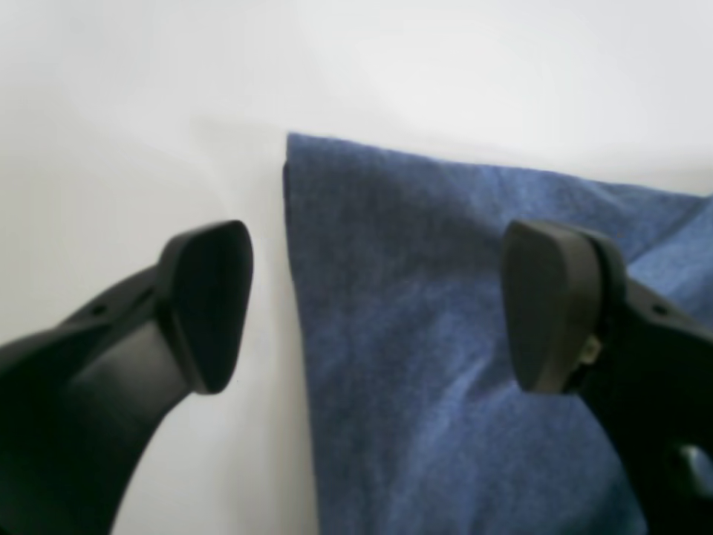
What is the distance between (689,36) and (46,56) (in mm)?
226

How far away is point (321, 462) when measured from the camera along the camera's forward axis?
13.9cm

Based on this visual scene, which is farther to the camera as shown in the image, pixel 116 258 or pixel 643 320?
pixel 116 258

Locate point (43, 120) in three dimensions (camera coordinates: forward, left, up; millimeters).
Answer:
(123, 90, 43)

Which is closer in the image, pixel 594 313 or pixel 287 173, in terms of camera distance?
pixel 594 313

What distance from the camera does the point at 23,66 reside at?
12.2 centimetres

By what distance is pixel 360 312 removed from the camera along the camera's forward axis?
13.8cm

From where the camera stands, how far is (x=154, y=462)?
0.134 metres

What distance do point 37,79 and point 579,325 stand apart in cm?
15.6

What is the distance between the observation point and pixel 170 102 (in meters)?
0.127

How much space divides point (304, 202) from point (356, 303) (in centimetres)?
3.8

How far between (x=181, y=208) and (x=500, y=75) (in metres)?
0.117

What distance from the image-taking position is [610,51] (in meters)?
0.146

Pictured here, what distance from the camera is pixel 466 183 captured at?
13.6cm

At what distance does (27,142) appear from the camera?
123 millimetres

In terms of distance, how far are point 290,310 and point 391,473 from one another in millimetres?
67

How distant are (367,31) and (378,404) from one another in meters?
0.125

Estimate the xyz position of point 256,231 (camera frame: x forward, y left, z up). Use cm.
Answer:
(13.4, 3.2, 1.2)

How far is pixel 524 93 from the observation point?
0.467 feet

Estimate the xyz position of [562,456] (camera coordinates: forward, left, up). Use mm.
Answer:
(152, -81, -75)

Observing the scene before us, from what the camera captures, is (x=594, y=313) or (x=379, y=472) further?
(x=379, y=472)
